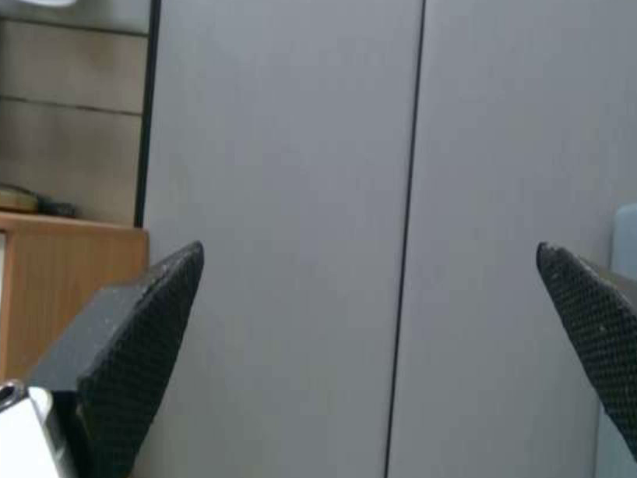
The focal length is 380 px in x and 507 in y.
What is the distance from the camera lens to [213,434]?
0.827 meters

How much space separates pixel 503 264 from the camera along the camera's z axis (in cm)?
70.3

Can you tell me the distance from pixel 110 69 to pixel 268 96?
357 mm

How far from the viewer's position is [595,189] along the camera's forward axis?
667 millimetres

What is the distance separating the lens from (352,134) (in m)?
0.748

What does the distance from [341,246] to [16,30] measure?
813 mm

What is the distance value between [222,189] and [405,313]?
0.422 m

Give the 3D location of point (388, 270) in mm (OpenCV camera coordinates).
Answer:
(139, 47, 746)

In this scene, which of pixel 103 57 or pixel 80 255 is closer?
pixel 80 255

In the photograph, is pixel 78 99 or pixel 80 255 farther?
pixel 78 99

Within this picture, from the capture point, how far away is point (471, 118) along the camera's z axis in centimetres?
70.4

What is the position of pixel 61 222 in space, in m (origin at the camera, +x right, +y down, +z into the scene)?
(-0.399, -0.019, 0.607)

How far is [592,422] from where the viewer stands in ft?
2.240

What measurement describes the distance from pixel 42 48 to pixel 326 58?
2.100 ft

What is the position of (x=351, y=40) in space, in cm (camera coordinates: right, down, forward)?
(6.6, -29.0, 74.1)

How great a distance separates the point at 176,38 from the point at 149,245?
33.3 centimetres

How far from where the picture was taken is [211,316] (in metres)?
0.817

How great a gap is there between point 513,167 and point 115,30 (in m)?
0.850

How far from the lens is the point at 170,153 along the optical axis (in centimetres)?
82.1

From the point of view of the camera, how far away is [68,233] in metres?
0.623
